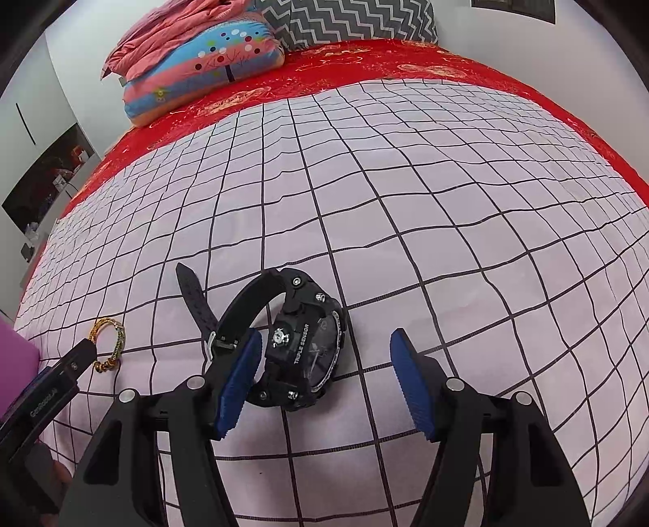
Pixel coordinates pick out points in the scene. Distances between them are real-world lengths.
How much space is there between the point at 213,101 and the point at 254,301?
0.75 m

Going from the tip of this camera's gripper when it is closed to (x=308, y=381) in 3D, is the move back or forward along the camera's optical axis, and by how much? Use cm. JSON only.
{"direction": "back", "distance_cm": 3.7}

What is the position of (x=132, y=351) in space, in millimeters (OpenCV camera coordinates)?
(-151, 59, 145)

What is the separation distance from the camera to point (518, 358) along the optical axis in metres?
0.10

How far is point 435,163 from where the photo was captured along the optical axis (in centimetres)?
20.5

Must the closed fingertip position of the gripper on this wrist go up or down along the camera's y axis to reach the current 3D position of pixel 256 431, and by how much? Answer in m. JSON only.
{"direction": "down", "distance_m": 0.048}

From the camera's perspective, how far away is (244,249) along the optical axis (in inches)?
7.21

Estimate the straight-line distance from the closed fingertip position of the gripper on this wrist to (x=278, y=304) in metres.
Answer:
0.04

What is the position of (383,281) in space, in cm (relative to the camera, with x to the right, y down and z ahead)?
(3.5, 0.3, 14.7)

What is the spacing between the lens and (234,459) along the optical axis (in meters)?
0.10

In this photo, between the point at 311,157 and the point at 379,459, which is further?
the point at 311,157

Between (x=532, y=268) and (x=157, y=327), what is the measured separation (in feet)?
0.91

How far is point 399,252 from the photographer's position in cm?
15.6

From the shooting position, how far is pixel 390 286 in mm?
145

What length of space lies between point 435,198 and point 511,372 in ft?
0.46

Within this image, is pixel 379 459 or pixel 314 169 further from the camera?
pixel 314 169

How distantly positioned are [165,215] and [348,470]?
286 mm

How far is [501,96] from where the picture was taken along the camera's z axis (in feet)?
1.11

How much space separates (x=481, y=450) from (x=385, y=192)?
189 millimetres

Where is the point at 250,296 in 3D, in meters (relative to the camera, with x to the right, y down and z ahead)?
(-0.040, 0.011, 0.127)

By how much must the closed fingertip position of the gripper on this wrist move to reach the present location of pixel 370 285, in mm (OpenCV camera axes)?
(26, -31, 19)

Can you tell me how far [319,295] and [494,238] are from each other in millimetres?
139

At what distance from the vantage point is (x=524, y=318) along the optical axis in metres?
0.12

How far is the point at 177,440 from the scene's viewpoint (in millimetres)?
47

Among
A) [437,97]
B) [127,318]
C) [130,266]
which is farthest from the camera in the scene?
[437,97]

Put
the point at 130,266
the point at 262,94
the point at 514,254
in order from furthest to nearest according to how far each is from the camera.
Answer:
the point at 262,94, the point at 130,266, the point at 514,254

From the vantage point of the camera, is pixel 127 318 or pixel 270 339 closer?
pixel 270 339
